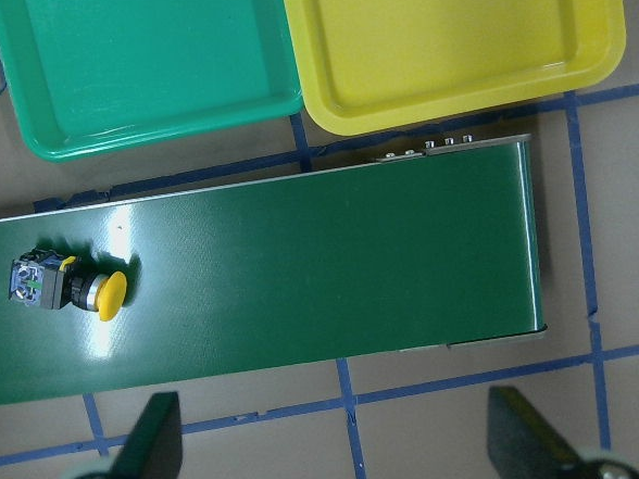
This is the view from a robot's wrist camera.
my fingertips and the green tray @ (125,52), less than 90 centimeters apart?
yep
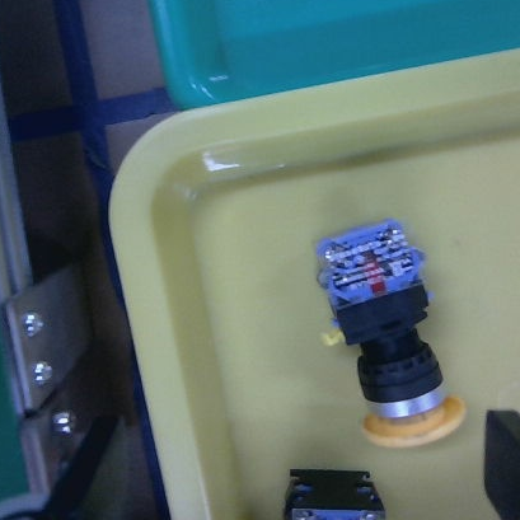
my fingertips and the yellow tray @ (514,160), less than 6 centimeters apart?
nope
